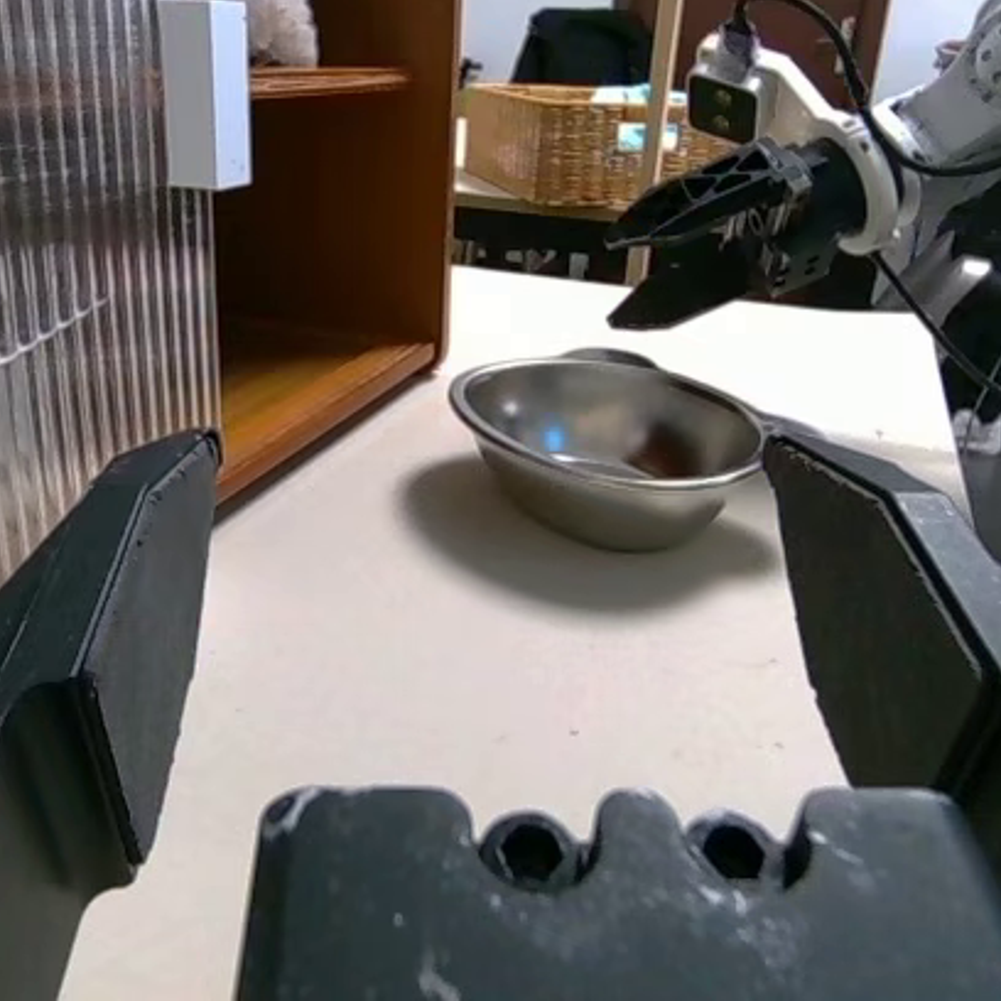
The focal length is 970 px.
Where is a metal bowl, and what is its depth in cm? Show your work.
Position in the image: (624, 455)
Edge pixels: (452, 384), (724, 497)
Apparent span = √((724 - 452)² + (497 - 384)²) = 295 px
True span ≈ 12.7 cm
Distance = focal length × true span / apparent span = 970 × 12.7 / 295 = 41.8 cm
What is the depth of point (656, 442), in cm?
45.0
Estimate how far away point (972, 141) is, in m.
0.442
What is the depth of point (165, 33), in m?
0.314
